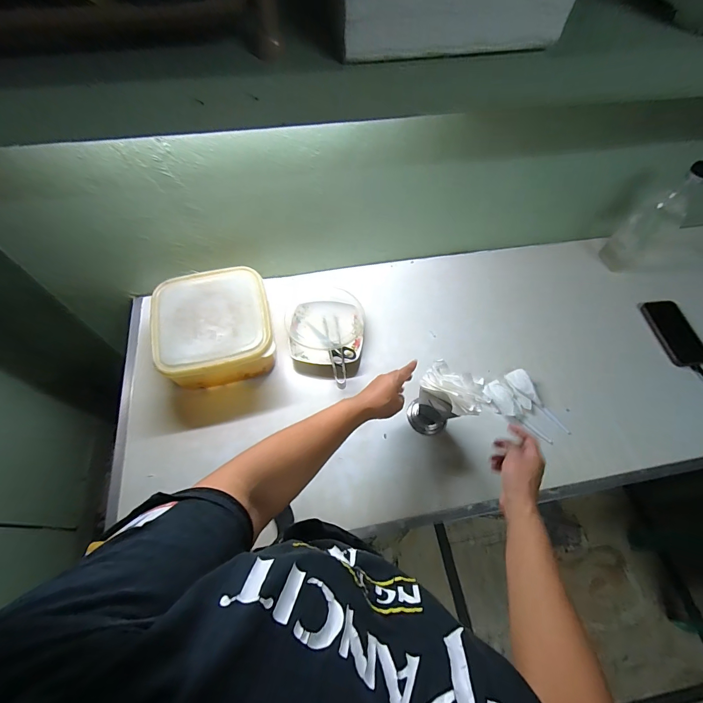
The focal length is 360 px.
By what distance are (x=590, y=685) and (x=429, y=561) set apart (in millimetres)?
968

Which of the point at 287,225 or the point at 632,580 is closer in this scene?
the point at 287,225

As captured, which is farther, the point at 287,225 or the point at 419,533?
the point at 419,533

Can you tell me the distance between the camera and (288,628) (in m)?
0.208

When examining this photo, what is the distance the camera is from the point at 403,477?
63.5cm

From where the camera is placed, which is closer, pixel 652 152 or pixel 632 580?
pixel 652 152

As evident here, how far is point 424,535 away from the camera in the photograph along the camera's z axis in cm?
121.0

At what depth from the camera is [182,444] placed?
0.658 metres

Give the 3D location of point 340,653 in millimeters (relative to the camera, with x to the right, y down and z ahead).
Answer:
(-6, 176, 208)

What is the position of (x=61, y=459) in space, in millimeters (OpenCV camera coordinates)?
(-893, 332, 1097)

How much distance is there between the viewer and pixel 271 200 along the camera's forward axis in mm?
668

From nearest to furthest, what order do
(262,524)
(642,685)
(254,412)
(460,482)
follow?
(262,524), (460,482), (254,412), (642,685)

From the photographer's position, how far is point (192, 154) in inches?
22.04

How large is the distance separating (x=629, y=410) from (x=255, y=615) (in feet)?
2.575

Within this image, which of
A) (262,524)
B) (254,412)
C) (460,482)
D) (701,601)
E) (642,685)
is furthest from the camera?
(701,601)

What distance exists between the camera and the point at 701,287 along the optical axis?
0.833 m

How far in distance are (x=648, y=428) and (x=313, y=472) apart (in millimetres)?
672

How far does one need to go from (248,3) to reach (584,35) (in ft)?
1.588

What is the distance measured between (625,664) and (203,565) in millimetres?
1399

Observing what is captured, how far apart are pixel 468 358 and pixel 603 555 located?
1.006m

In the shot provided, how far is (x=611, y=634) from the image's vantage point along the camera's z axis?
107.6cm

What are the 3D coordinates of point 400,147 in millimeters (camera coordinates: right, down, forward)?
(86, -356, 622)

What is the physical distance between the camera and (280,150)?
0.578 meters
